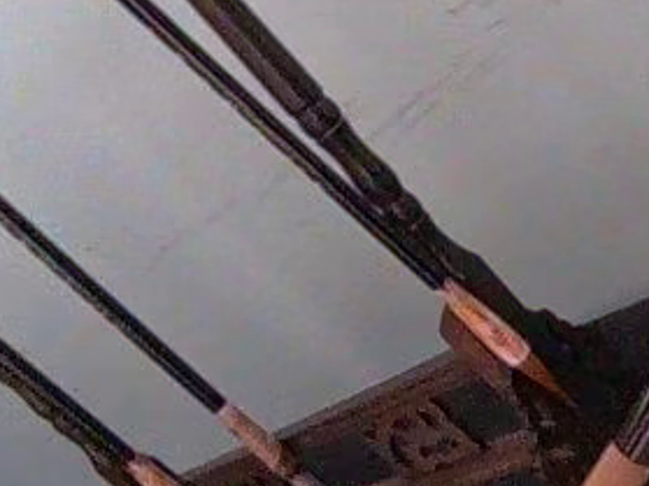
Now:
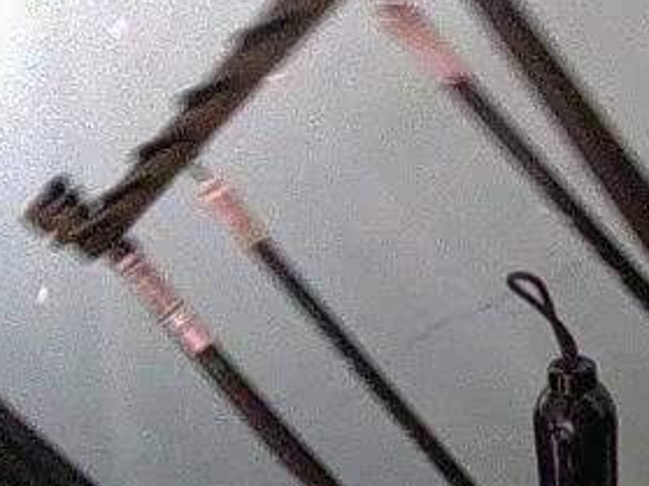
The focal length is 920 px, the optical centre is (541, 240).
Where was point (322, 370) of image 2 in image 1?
[60, 311]
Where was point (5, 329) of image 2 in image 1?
out of view
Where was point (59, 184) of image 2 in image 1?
out of view
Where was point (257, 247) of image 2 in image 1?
out of view
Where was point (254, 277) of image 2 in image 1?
out of view
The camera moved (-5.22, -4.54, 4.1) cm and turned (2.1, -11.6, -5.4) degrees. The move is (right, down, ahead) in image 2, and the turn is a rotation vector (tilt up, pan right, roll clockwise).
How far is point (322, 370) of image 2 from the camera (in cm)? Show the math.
In image 1: (60, 311)
Lens distortion: small
With the camera's turn undone = (60, 311) rotated by (-2.1, 11.6, 5.4) degrees = (271, 304)
Shift in y = 304 - 370 = -66 px
Pixels from centre = 304 - 240 = 64 px
Depth = (focal length * move down - pixels from centre * move ahead) / shift = (920 * (-4.54) - 64 * 4.1) / (-66) = (-4176.8 - 262.4) / (-66) = -4439.2 / (-66) = 67.3 cm
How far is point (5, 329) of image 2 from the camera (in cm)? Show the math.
In image 1: out of view, so can't triangulate
Depth by eye: about 88.6 cm
